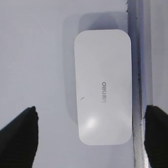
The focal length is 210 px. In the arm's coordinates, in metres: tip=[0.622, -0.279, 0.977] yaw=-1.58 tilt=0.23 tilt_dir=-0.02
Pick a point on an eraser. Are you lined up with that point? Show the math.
Eraser: at (103, 87)
Going straight down, the gripper lands at: (88, 77)
Error right in the image ≈ 0.016 m
Error up in the image ≈ -0.012 m
Image right, in the arm's axes = (cos(yaw), sin(yaw)) = (cos(-1.58), sin(-1.58)) = (-0.009, -1.000)
Image up, in the arm's axes = (-sin(yaw), cos(yaw)) = (1.000, -0.009)
Move = error right × image right + error up × image up = 0.016 × (-0.009, -1.000) + (-0.012) × (1.000, -0.009) = (-0.012, -0.016) m
Target = tip + move = (0.622, -0.279) + (-0.012, -0.016) = (0.610, -0.295) m
Distance to move = √((-0.012)² + (-0.016)²) = 0.02000 m
Lined up (within 0.02 m)? 0.02000 ≥ 0.02, so no
